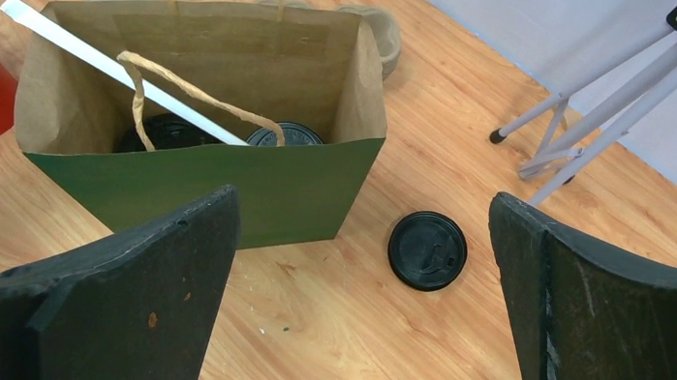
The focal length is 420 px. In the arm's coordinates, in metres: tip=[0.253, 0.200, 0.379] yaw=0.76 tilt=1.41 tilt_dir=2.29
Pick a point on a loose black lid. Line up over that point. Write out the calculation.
Loose black lid: pixel (427, 250)
Going straight down, the gripper lands at: (302, 323)
Gap right in the picture ≈ 0.140 m
Gap up in the picture ≈ 0.082 m
Picture right, in the arm's axes = (cos(yaw), sin(yaw)) = (cos(0.76), sin(0.76)) = (0.725, 0.689)
Picture up, in the arm's axes = (-sin(yaw), cos(yaw)) = (-0.689, 0.725)
Move = gap right * picture right + gap up * picture up = 0.140 * (0.725, 0.689) + 0.082 * (-0.689, 0.725) = (0.045, 0.156) m
New position = tip + move = (0.253, 0.200) + (0.045, 0.156) = (0.298, 0.356) m
Length of the move = sqrt(0.045^2 + 0.156^2) = 0.162 m
Already lined up (within 0.02 m)? 0.162 >= 0.02, so no
